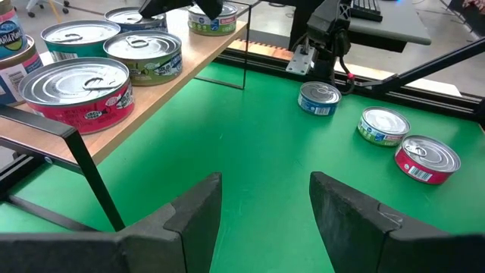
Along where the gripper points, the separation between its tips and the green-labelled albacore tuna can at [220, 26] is 33.5 cm.
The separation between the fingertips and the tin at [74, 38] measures 30.7 cm.
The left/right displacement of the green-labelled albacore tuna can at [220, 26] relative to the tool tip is 5.1 cm to the left.
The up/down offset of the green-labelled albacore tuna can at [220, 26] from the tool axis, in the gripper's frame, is 9.0 cm up.
